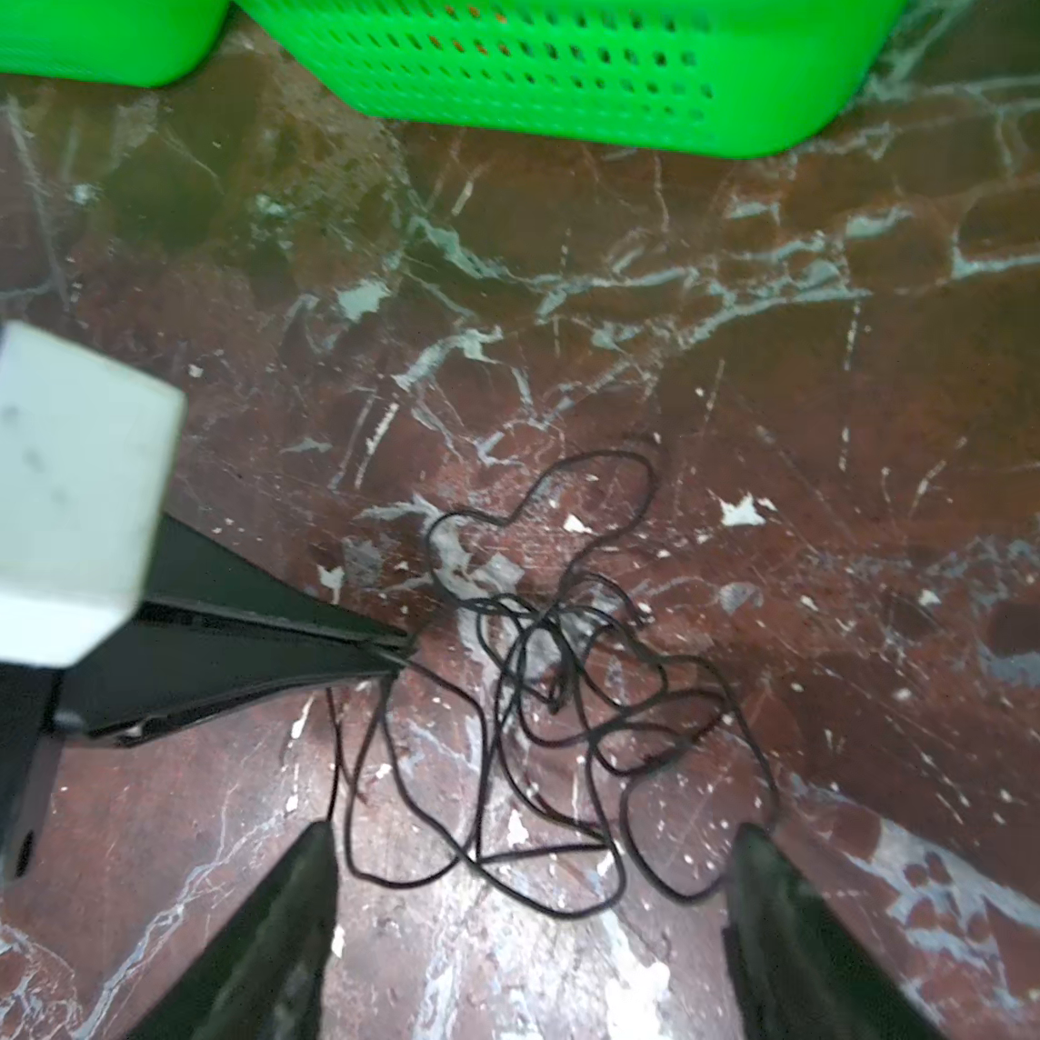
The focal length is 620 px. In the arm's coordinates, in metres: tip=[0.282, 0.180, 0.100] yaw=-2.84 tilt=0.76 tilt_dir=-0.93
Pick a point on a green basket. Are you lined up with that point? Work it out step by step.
Green basket: at (712, 49)
Going straight down, the gripper lands at: (611, 757)
Offset right in the image ≈ 0.041 m
Offset up in the image ≈ 0.156 m
Image right, in the arm's axes = (cos(yaw), sin(yaw)) = (cos(-2.84), sin(-2.84)) = (-0.955, -0.297)
Image up, in the arm's axes = (-sin(yaw), cos(yaw)) = (0.297, -0.955)
Move = offset right * image right + offset up * image up = 0.041 * (-0.955, -0.297) + 0.156 * (0.297, -0.955) = (0.007, -0.161) m
New position = tip + move = (0.282, 0.180) + (0.007, -0.161) = (0.289, 0.019) m
Distance to move = sqrt(0.007^2 + (-0.161)^2) = 0.161 m
Lined up (within 0.02 m)? 0.161 >= 0.02, so no
